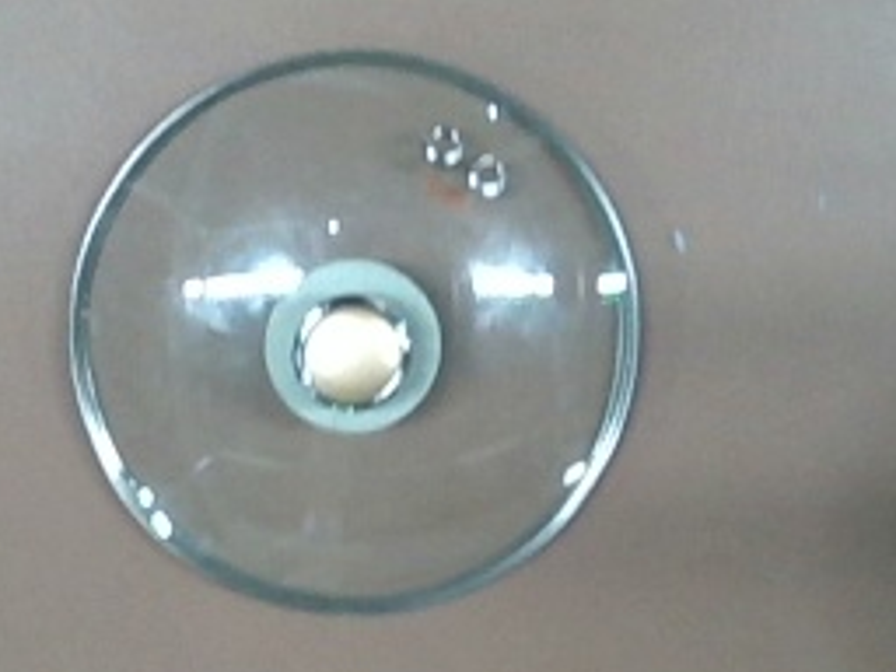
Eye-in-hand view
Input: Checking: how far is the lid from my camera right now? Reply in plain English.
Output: It's 52.6 centimeters away.
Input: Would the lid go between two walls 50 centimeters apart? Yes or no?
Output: Yes
